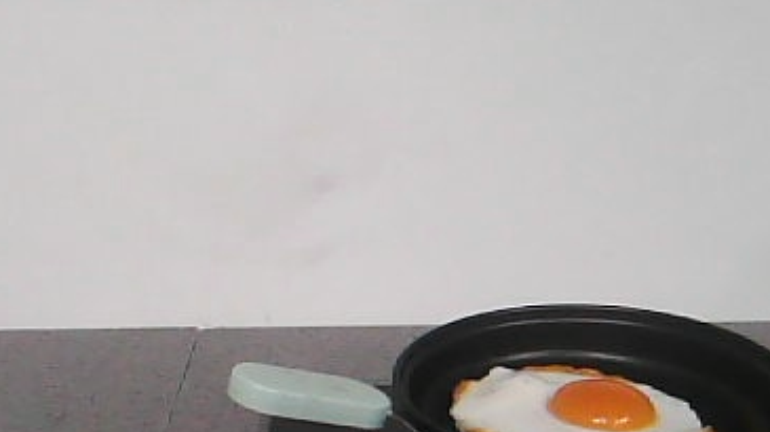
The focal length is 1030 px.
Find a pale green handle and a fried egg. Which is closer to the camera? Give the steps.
Pale green handle: pixel (271, 390), depth: about 38.5 cm
Fried egg: pixel (562, 414), depth: about 44.2 cm
Comparison: 38.5 < 44.2
Answer: pale green handle
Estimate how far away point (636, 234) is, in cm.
69.7
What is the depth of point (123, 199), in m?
0.71
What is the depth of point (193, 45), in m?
0.66
